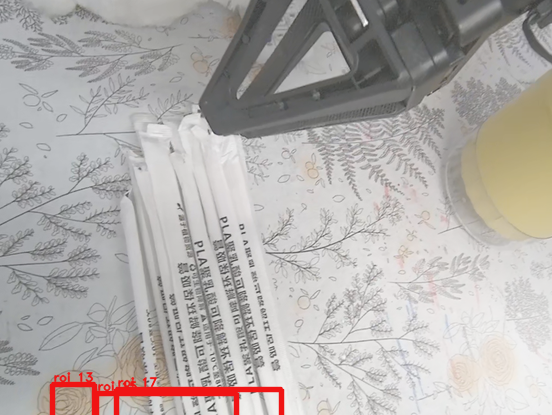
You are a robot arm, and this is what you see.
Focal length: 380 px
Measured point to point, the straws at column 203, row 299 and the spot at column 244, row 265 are 3.1 cm apart.
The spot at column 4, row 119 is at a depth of 24.5 cm.
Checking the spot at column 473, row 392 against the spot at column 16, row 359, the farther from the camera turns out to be the spot at column 473, row 392.
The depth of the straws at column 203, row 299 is 23.3 cm.
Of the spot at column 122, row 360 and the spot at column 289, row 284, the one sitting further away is the spot at column 289, row 284.
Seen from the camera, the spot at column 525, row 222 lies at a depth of 26.7 cm.
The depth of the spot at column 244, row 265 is 24.4 cm.
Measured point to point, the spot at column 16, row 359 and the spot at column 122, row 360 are 4.8 cm apart.
